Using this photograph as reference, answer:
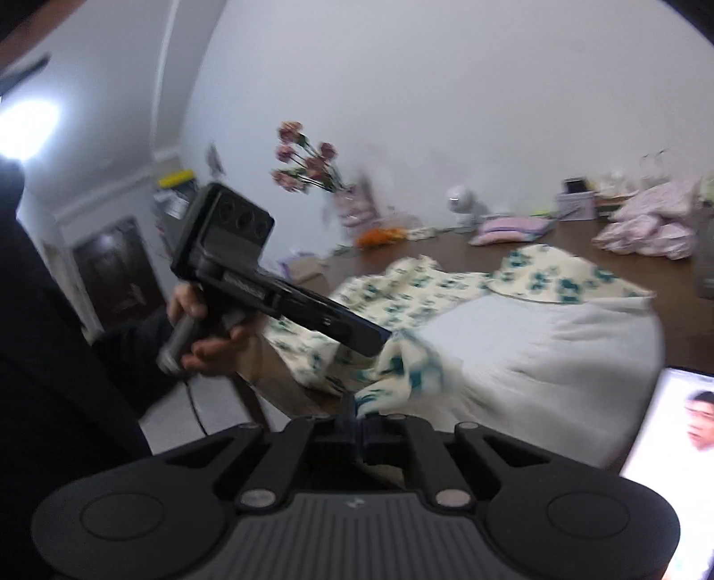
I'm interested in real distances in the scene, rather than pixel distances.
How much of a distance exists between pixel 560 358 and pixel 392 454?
0.19 metres

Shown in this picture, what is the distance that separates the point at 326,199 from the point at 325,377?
4.389ft

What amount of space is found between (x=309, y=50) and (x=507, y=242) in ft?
3.95

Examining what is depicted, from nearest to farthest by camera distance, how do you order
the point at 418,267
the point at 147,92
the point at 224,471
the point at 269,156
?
the point at 224,471 < the point at 418,267 < the point at 269,156 < the point at 147,92

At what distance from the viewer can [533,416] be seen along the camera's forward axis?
0.19 m

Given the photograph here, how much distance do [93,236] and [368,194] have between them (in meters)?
4.07

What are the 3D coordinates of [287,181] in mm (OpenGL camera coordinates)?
(-281, 557, -1214)

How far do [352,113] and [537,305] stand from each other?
1.12 m

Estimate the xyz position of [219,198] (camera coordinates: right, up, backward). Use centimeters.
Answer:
(-11.4, 10.2, -24.2)

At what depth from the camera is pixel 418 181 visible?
3.418ft

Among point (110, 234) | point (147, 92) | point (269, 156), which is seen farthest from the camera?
point (110, 234)

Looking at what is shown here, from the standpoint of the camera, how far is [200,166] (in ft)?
9.10

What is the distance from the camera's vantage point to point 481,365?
269 mm

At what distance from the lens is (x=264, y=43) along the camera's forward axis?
48.05 inches

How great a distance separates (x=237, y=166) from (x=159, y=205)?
56.42 inches

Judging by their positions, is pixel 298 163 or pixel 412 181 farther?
pixel 298 163

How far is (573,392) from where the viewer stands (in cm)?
18.8

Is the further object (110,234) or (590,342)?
(110,234)

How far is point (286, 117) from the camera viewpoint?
140.9cm

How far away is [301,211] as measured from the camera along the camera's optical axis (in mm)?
1741

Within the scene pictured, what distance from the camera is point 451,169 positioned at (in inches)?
36.20

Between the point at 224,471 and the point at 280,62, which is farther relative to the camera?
the point at 280,62

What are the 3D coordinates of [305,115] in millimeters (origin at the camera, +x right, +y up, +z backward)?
(-240, 949, -1301)
